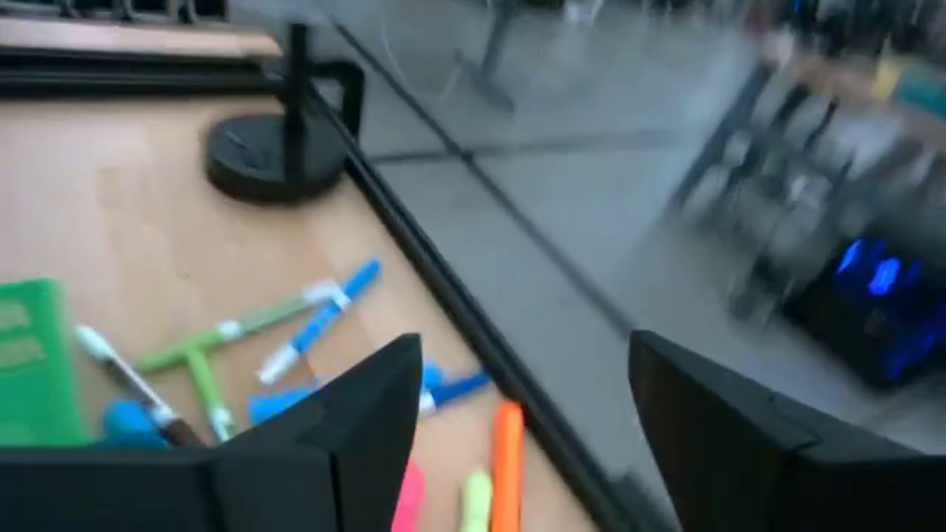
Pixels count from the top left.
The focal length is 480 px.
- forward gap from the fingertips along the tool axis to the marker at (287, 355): 175 millimetres
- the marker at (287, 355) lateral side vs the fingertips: Left
